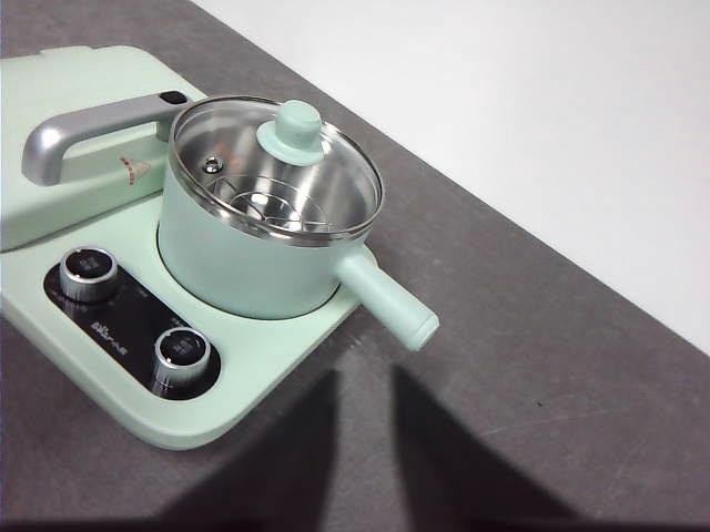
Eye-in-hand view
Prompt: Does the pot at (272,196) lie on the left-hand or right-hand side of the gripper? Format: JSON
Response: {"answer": "left"}

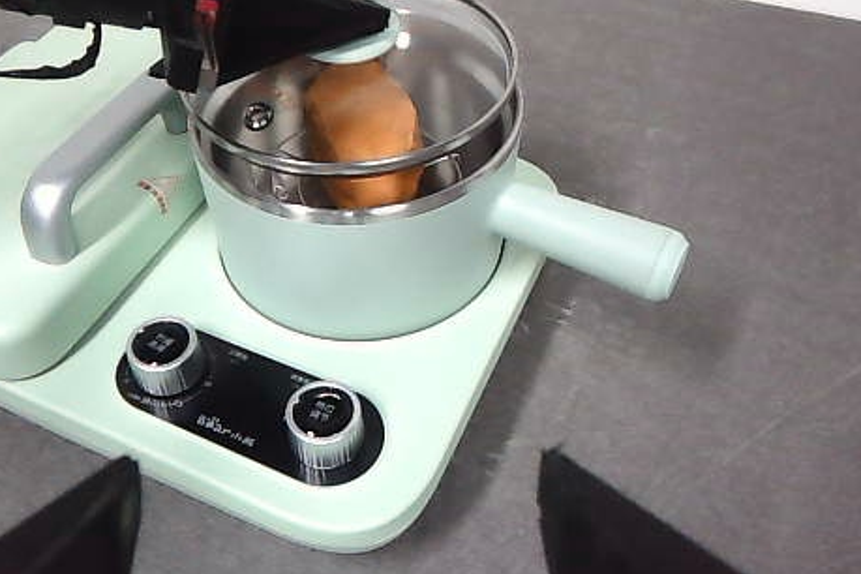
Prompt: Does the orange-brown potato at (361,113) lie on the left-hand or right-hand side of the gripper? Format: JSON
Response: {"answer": "right"}

